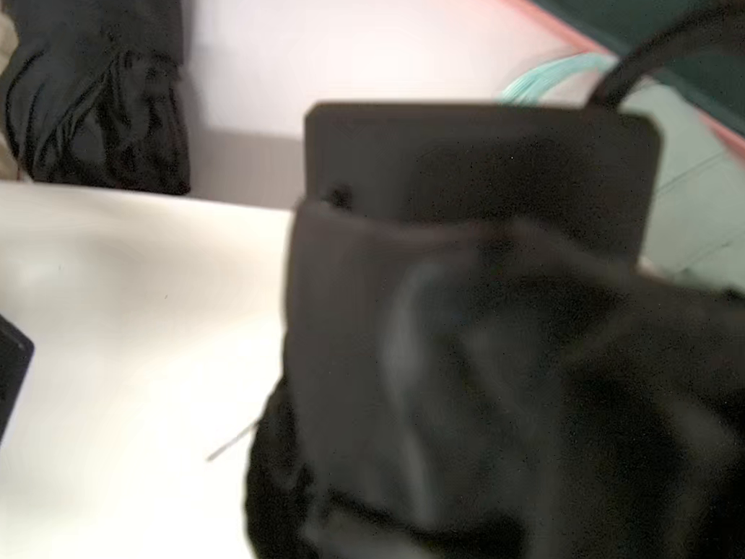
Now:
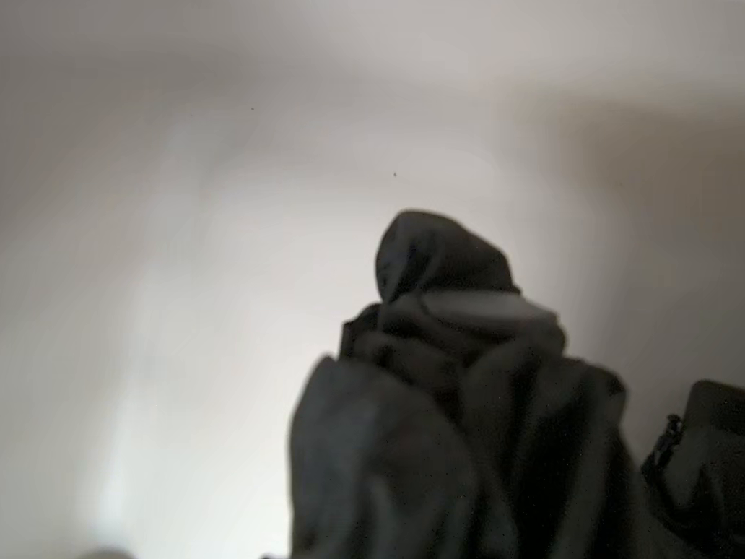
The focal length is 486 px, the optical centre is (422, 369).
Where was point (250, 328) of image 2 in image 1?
[78, 422]
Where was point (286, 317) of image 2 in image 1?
[104, 408]
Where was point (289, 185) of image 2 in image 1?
[93, 318]
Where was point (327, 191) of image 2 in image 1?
[121, 318]
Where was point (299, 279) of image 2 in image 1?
[109, 380]
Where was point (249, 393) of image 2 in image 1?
[83, 470]
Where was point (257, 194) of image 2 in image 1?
[71, 328]
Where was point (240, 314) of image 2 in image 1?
[69, 414]
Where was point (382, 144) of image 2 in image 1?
[153, 282]
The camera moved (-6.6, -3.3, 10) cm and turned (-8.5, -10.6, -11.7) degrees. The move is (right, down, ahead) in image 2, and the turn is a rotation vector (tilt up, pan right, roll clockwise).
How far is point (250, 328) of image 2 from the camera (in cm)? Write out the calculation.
In image 1: (78, 422)
Lens distortion: small
With the camera's turn undone = (78, 422) rotated by (8.5, 10.6, 11.7) degrees = (201, 293)
Disparity in x = 201 − 250 = -49 px
Pixels from centre = 201 − 422 = -221 px
Depth = (focal length × move right − pixels from centre × move ahead) ÷ disparity = (486 × (-6.6) − (-221) × 10) ÷ (-49) = (-3207.6 − (-2210)) ÷ (-49) = -997.6 ÷ (-49) = 20.4 cm
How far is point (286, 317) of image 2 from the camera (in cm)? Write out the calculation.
In image 1: (104, 408)
Lens distortion: small
With the camera's turn undone = (104, 408) rotated by (8.5, 10.6, 11.7) degrees = (223, 285)
Disparity in x = 223 − 286 = -63 px
Pixels from centre = 223 − 422 = -199 px
Depth = (focal length × move right − pixels from centre × move ahead) ÷ disparity = (486 × (-6.6) − (-199) × 10) ÷ (-63) = (-3207.6 − (-1990)) ÷ (-63) = -1217.6 ÷ (-63) = 19.3 cm
